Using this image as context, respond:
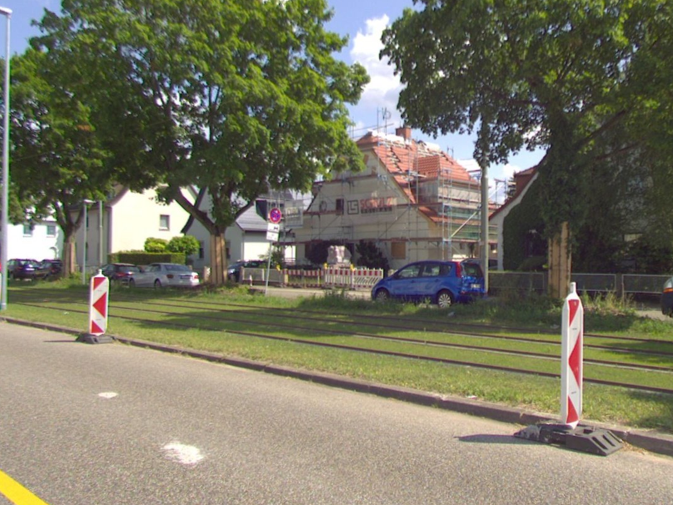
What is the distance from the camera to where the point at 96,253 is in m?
65.6

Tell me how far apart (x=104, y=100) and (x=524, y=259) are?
2072 centimetres

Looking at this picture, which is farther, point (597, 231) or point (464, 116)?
point (597, 231)

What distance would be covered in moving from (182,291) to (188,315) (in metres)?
11.1

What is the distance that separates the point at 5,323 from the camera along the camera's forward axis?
16.5 m

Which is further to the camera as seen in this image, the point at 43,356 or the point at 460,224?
the point at 460,224

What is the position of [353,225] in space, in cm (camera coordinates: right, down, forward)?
(120, -169, 4025)

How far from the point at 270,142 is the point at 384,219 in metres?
13.7

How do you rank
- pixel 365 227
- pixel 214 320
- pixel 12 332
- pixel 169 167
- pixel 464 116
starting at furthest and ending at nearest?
pixel 365 227 → pixel 169 167 → pixel 464 116 → pixel 214 320 → pixel 12 332

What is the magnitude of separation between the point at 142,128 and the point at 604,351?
2325 cm

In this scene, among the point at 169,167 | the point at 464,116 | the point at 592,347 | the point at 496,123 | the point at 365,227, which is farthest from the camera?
the point at 365,227

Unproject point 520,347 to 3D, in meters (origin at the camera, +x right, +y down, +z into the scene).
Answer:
(3.24, 1.63, 10.71)

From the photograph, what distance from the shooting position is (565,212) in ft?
51.4

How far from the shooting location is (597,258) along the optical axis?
24.3m

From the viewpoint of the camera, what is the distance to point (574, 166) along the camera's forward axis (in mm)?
15785

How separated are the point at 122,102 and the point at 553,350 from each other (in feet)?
65.8

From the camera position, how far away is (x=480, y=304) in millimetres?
16955

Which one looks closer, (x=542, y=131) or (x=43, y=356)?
(x=43, y=356)

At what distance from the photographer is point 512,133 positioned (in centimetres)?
1781

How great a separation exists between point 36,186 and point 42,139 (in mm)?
3384

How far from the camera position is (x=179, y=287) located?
31.5 m

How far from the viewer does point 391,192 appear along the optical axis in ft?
129

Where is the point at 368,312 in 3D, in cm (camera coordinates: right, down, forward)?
(99, 172, 1846)
